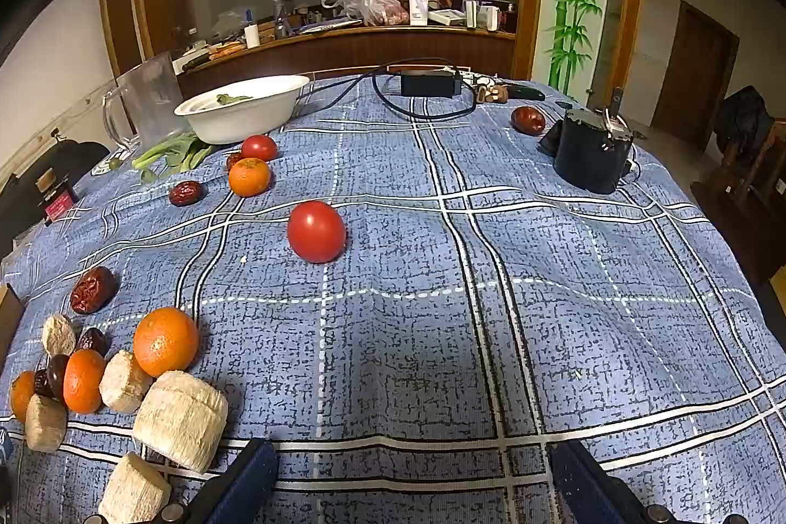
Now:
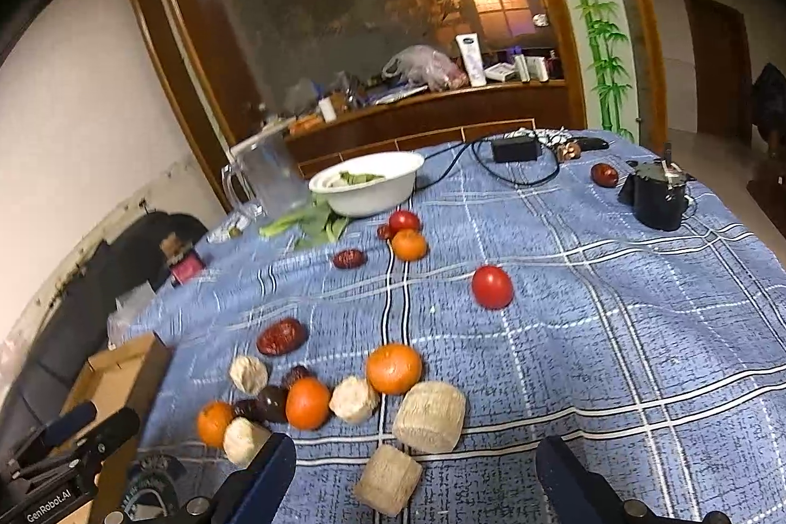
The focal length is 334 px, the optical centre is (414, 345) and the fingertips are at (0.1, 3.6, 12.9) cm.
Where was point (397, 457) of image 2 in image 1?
[130, 478]
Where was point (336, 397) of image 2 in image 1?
[106, 377]
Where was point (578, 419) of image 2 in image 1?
[386, 457]
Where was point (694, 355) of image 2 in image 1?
[608, 371]
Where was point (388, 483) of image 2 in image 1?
[121, 511]
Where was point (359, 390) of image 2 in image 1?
[122, 370]
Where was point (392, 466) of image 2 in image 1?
[124, 490]
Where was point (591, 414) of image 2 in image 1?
[415, 446]
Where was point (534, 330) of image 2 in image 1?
[358, 299]
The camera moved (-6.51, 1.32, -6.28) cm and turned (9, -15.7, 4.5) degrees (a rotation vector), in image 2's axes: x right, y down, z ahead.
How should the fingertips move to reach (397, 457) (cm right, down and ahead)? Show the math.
In image 1: (130, 478)
Lens distortion: too large to triangulate
Estimated depth: about 15.7 cm
Right of the camera: about -0.8 cm
Down from the camera: about 5.5 cm
Offset = (right, down, depth) - fingertips = (-0.8, 5.5, 15.7) - (0.1, 3.6, 12.9) = (-0.9, 1.9, 2.8) cm
Would closing now pinch that exact spot? no
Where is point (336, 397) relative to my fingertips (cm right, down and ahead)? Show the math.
In image 1: (106, 377)
Lens distortion: too large to triangulate
Estimated depth: about 20.4 cm
Right of the camera: about -4.9 cm
Down from the camera: about 3.3 cm
Offset = (right, down, depth) - fingertips = (-4.9, 3.3, 20.4) - (0.1, 3.6, 12.9) = (-5.0, -0.3, 7.5) cm
Would closing now pinch that exact spot? no
